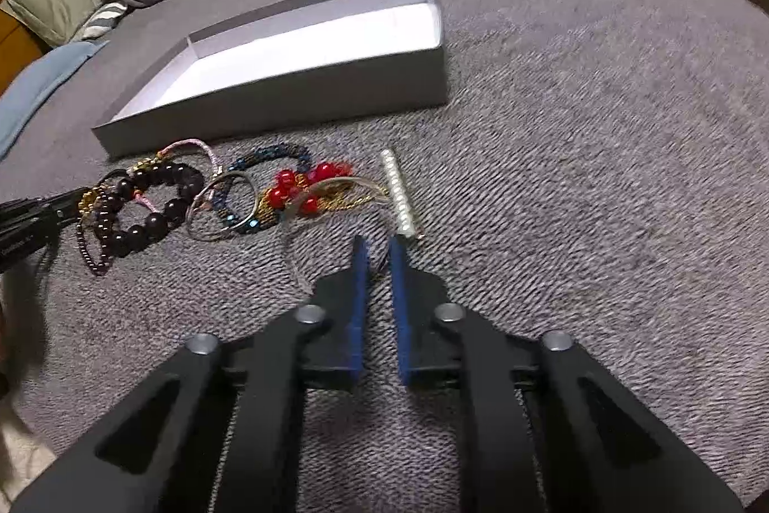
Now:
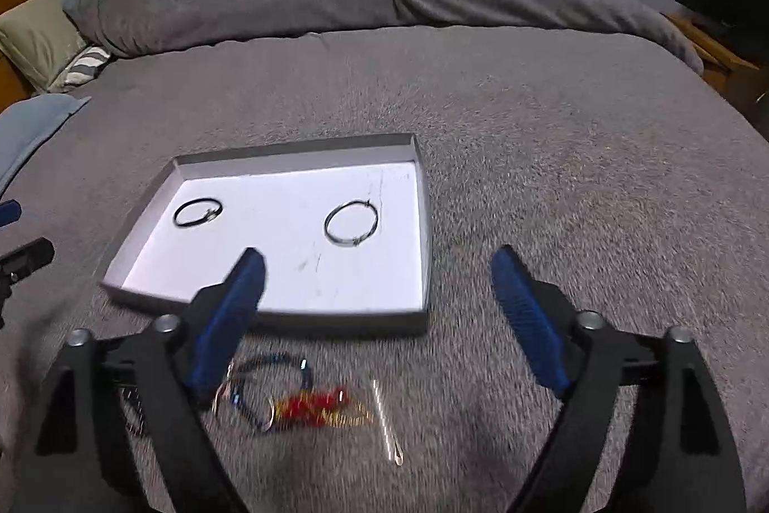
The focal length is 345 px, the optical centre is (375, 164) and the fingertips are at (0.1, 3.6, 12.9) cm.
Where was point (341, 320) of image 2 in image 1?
[348, 73]
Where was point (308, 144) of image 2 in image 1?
out of view
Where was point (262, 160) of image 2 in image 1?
[273, 20]
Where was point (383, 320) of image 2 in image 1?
[396, 71]
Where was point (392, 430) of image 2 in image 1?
[410, 200]
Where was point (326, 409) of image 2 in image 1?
[324, 187]
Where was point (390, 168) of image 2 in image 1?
[402, 9]
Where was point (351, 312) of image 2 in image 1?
[356, 60]
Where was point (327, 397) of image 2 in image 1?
[325, 167]
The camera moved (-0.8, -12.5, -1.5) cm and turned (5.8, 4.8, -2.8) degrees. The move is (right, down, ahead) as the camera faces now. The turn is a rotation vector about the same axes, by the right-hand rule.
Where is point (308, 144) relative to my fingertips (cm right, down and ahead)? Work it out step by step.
Same point in image 1: out of view, so can't triangulate
Depth by eye: about 35.1 cm
Right of the camera = (x - centre x) * depth / focal length = (308 - 375) * 35.1 / 345 = -6.8 cm
Down from the camera = (y - centre y) * depth / focal length = (144 - 164) * 35.1 / 345 = -2.0 cm
From the fingertips = (right, down, depth) - fingertips = (-6.8, -2.0, 35.1) - (0.1, 3.6, 12.9) = (-6.9, -5.6, 22.2) cm
Between the fingers? no
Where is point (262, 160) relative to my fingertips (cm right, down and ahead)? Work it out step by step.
Same point in image 1: (273, 20)
Lens distortion: too large to triangulate
Depth by eye: about 36.3 cm
Right of the camera: about -12.3 cm
Down from the camera: about -0.4 cm
From the fingertips = (right, down, depth) - fingertips = (-12.3, -0.4, 36.3) - (0.1, 3.6, 12.9) = (-12.4, -4.0, 23.4) cm
Between the fingers? no
